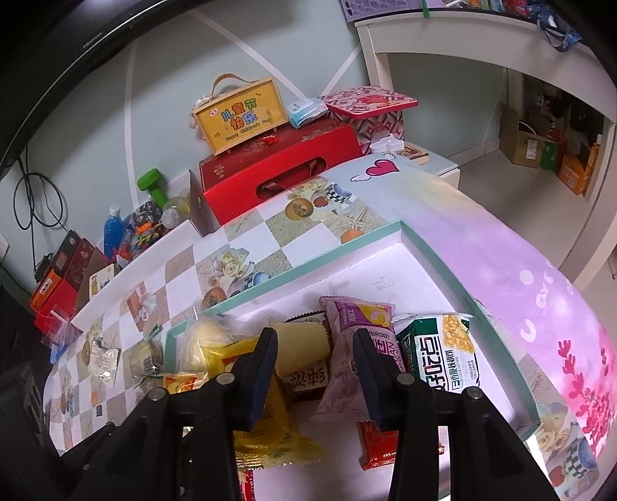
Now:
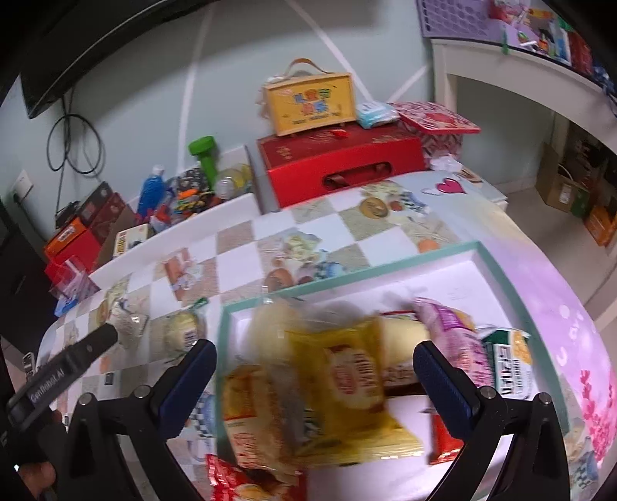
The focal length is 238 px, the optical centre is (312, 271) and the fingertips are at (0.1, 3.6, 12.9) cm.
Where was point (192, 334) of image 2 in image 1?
[149, 359]
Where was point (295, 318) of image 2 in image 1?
[216, 334]
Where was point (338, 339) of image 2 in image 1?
[234, 351]
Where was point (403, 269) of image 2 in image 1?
[322, 266]
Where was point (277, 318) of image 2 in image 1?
[198, 336]
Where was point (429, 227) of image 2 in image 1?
[353, 216]
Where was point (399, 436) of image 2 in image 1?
[294, 442]
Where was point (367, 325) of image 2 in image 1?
[261, 334]
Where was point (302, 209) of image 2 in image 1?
[234, 224]
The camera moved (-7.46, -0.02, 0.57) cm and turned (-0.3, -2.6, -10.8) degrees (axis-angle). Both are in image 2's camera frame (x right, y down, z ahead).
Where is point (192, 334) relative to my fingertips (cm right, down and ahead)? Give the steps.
Same point in image 1: (149, 359)
Lens distortion: too large to triangulate
Depth ≈ 23.1 cm
Right of the camera ≈ -13.3 cm
Down from the camera ≈ 7.0 cm
Offset = (right, down, depth) - fingertips = (-13.3, 7.0, 23.1) - (0.1, 3.6, 12.9) = (-13.4, 3.4, 10.2) cm
Between the fingers? no
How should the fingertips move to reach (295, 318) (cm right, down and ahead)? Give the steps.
Same point in image 1: (216, 334)
Lens distortion: too large to triangulate
Depth ≈ 19.1 cm
Right of the camera = (x - centre x) × depth / focal length = (295 - 312) × 19.1 / 238 = -1.4 cm
Down from the camera = (y - centre y) × depth / focal length = (318 - 271) × 19.1 / 238 = 3.8 cm
Offset = (right, down, depth) - fingertips = (-1.4, 3.8, 19.1) - (0.1, 3.6, 12.9) = (-1.5, 0.2, 6.2) cm
Between the fingers? no
